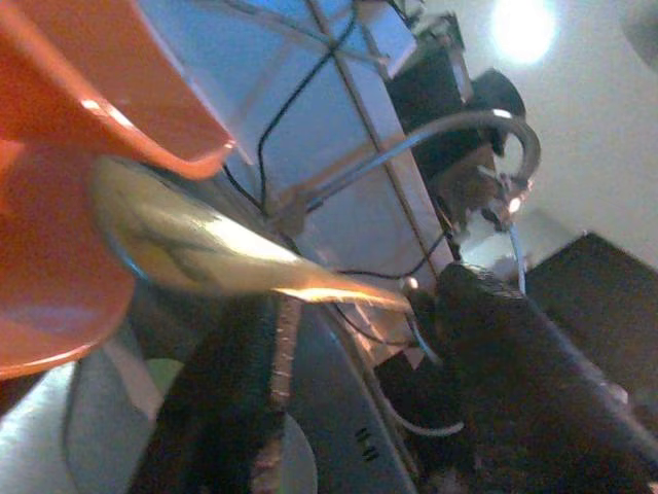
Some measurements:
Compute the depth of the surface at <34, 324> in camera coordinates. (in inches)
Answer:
The depth is 4.8 in.
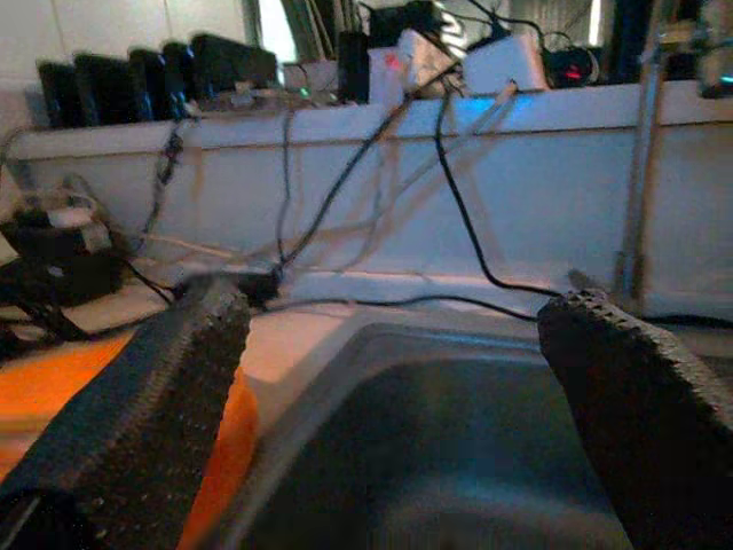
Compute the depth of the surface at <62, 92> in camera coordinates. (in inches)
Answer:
The depth is 28.3 in.
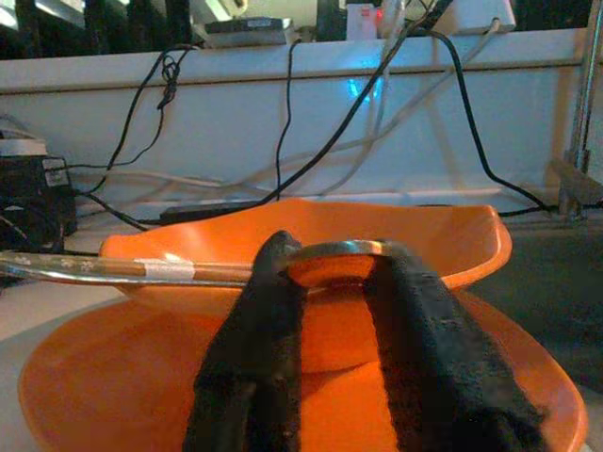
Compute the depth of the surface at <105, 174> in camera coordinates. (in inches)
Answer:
The depth is 20.8 in.
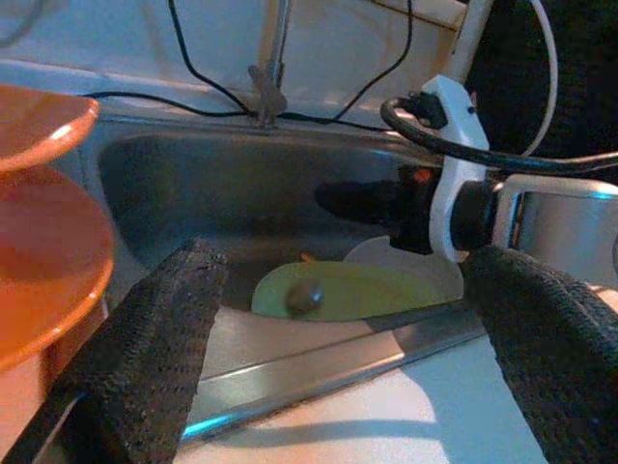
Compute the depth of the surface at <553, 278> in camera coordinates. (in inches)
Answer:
The depth is 3.0 in.
